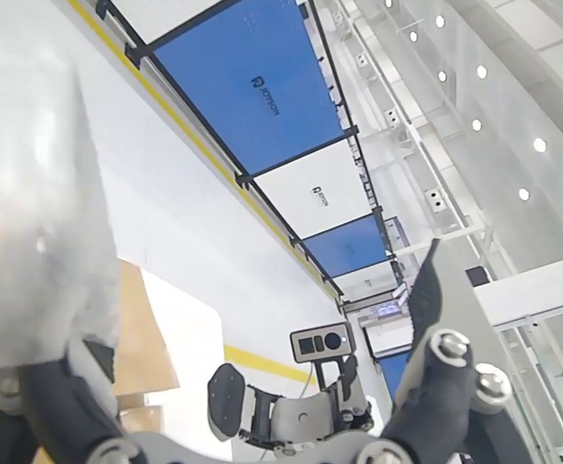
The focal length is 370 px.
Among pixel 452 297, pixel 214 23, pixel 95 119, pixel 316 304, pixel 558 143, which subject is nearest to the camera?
pixel 452 297

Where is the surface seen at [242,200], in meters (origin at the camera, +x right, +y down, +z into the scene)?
(-0.350, -0.289, 3.353)

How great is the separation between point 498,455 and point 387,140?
7546 mm

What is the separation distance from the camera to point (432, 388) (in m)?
0.076

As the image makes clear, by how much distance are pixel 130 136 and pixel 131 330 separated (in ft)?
6.196

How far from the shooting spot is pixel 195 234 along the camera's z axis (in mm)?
2305

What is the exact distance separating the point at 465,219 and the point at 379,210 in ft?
12.419

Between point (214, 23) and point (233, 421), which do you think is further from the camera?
point (214, 23)

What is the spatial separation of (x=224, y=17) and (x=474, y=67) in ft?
22.057

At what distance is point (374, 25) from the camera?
764.1 cm

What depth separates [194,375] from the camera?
627 mm

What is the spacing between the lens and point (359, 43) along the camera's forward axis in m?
7.252

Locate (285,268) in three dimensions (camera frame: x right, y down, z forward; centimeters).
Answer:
(4.8, 39.6, 398.9)

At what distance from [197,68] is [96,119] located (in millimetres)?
943

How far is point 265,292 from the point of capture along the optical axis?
3.146 m

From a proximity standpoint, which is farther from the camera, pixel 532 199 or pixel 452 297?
pixel 532 199

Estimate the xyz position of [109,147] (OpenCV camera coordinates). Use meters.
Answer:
(-0.846, -0.419, 1.718)

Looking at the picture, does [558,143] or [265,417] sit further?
[558,143]

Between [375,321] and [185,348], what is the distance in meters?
6.742

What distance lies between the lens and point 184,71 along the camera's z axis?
2362 millimetres

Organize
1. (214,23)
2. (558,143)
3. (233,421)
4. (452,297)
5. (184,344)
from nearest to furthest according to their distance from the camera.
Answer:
(452,297) → (233,421) → (184,344) → (214,23) → (558,143)

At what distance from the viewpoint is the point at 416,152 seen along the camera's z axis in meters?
7.215

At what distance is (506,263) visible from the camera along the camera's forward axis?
7008 mm
